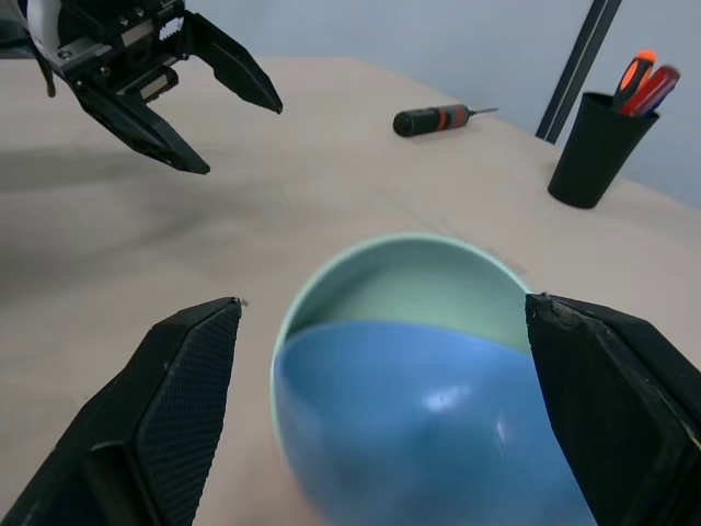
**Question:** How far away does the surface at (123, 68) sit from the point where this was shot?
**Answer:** Approx. 23.7 centimeters

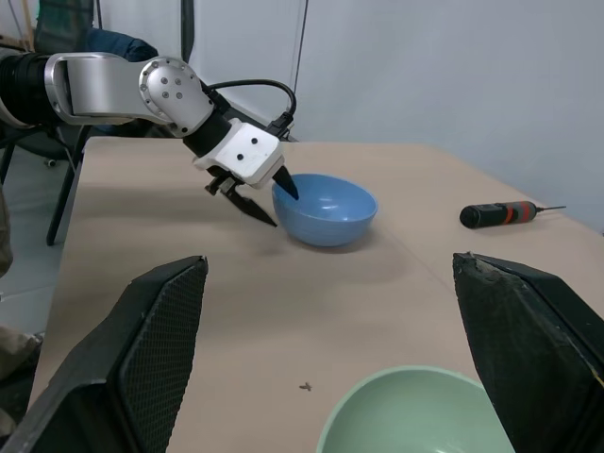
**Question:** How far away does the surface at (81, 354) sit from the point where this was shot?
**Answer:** Approx. 6.1 centimeters

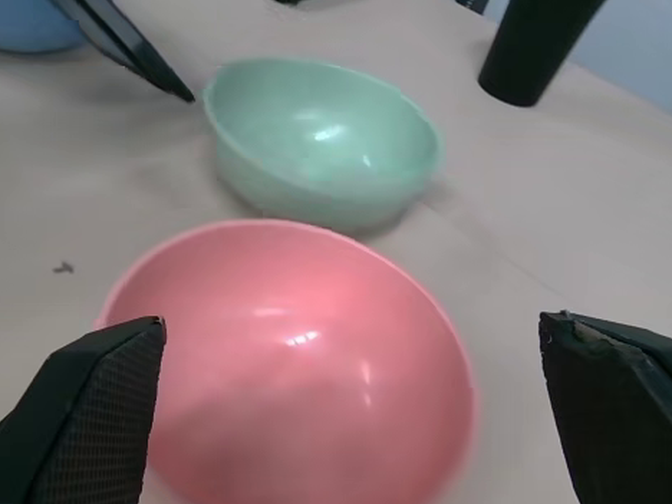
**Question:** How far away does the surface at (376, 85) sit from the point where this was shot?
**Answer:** Approx. 37.0 centimeters

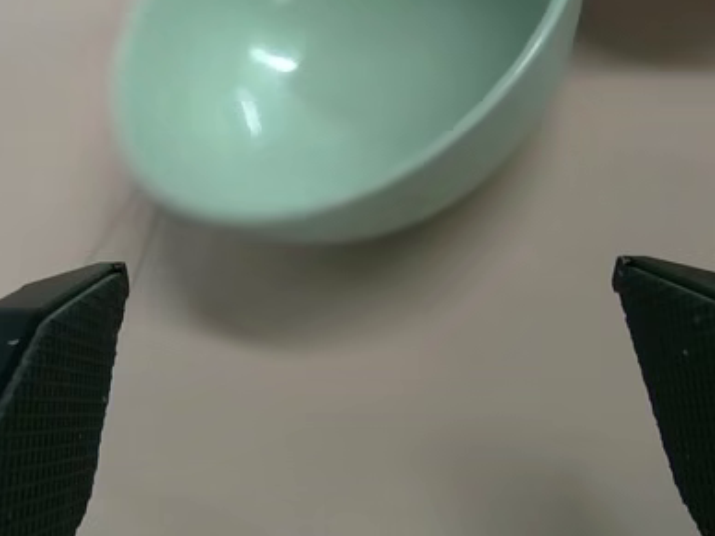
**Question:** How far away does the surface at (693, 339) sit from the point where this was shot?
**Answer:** Approx. 8.7 centimeters

